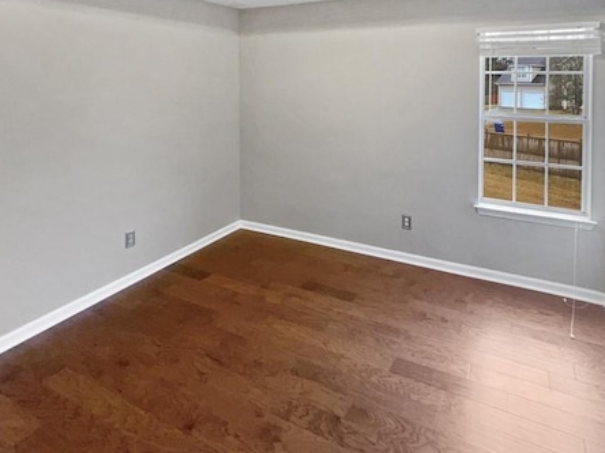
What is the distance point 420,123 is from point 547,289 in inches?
63.0

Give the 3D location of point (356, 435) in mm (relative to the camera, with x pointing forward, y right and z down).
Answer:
(2285, 241, 943)

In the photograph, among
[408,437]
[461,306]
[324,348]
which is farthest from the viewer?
[461,306]

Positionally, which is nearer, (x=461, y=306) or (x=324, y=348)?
(x=324, y=348)

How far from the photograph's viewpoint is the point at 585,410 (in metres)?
2.47

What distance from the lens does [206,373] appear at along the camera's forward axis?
273 cm

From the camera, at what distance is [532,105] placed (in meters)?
3.65

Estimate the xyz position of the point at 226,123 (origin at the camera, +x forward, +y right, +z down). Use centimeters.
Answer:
(472, -74, -102)

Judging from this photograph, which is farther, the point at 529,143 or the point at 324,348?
the point at 529,143

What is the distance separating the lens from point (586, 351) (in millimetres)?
2979

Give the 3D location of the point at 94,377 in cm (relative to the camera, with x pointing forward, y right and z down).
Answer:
(266, -112, 81)

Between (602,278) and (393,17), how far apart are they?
8.31 ft

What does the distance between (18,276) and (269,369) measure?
5.30 ft

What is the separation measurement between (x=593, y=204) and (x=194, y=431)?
9.92 ft

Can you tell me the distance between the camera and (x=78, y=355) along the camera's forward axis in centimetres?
286

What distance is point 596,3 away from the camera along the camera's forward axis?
3.23 metres

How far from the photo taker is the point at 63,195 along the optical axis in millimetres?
3143

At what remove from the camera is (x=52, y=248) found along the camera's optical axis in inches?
123

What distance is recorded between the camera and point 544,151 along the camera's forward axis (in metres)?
3.70

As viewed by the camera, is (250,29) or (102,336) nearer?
(102,336)

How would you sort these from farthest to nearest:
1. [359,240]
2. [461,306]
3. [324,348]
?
[359,240]
[461,306]
[324,348]

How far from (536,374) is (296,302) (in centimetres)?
158

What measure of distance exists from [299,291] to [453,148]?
167 cm
